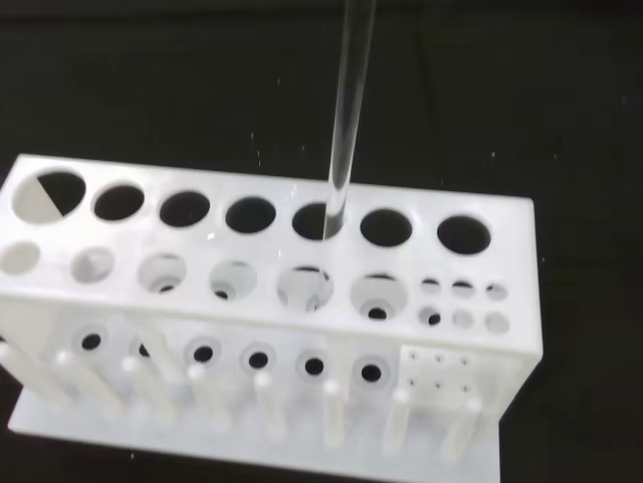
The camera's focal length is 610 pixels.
Compute the depth of the surface at <37, 76> in camera coordinates. Answer in cm. Leave out the unit.

43.3

which one is more distant the rack near <271, 303> or the surface at <250, 220>

surface at <250, 220>

What's the camera's distance to the rod near <348, 111>, in cm? Leave out the unit.

19.6

The surface at <550, 340> and the surface at <274, 140>: which is further from the camera?

surface at <274, 140>

